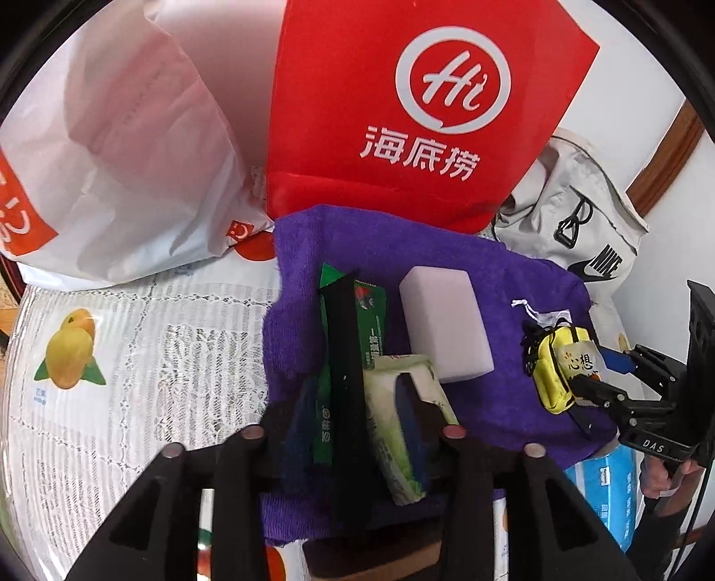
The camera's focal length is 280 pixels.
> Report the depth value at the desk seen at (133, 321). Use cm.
14.9 cm
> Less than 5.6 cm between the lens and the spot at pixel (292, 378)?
no
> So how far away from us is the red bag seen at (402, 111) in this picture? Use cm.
14.5 cm
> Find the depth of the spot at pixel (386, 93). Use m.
0.133 m
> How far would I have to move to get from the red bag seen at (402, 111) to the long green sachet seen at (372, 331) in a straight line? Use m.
0.150 m
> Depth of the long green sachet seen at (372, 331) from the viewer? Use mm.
177 mm
